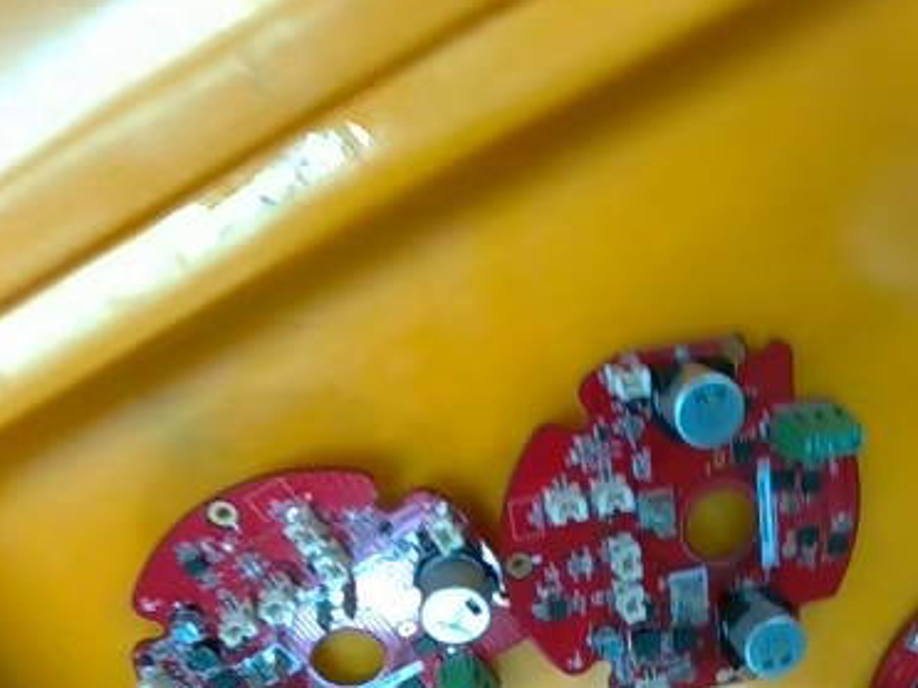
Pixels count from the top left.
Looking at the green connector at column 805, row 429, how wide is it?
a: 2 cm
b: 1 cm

a

